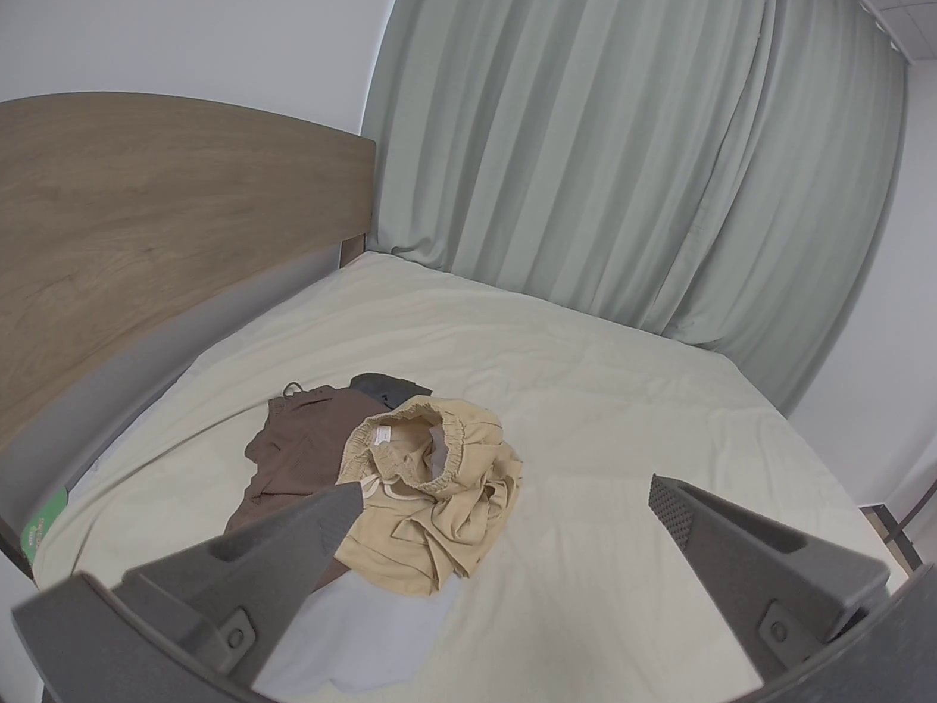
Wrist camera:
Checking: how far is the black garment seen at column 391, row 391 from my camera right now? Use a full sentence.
The black garment seen at column 391, row 391 sits 52.2 centimetres from the camera.

